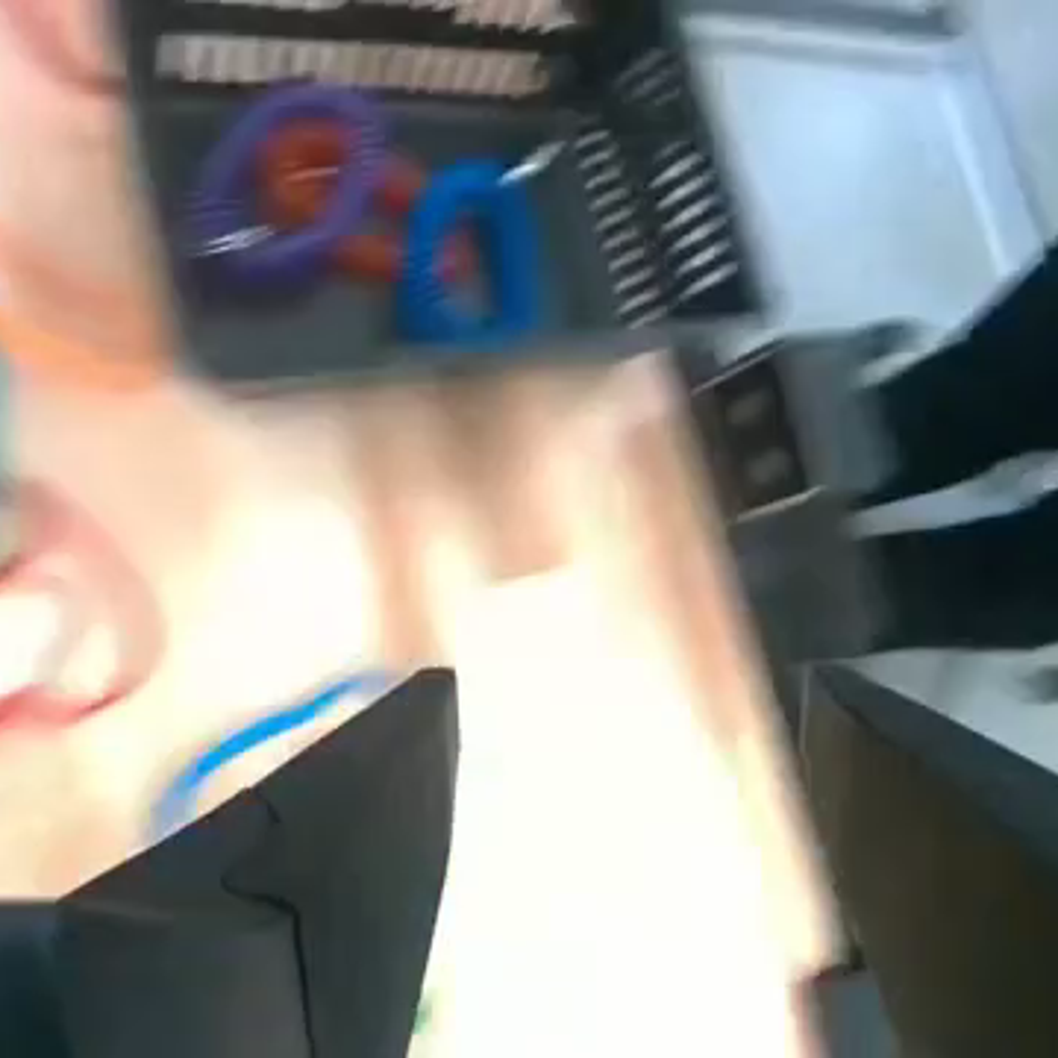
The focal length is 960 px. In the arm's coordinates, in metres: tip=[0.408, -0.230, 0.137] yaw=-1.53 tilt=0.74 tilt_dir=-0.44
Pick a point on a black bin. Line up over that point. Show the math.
Black bin: pixel (501, 77)
Spot straight below the gripper: (370, 770)
Error right in the picture ≈ 0.022 m
Error up in the picture ≈ 0.202 m
Picture right, in the arm's axes = (cos(yaw), sin(yaw)) = (cos(-1.53), sin(-1.53)) = (0.041, -0.999)
Picture up, in the arm's axes = (-sin(yaw), cos(yaw)) = (0.999, 0.041)
Move = error right * picture right + error up * picture up = 0.022 * (0.041, -0.999) + 0.202 * (0.999, 0.041) = (0.203, -0.014) m
Goal = tip + move = (0.408, -0.230) + (0.203, -0.014) = (0.611, -0.244) m
Length of the move = sqrt(0.203^2 + (-0.014)^2) = 0.203 m
Already lined up (within 0.02 m)? 0.203 >= 0.02, so no
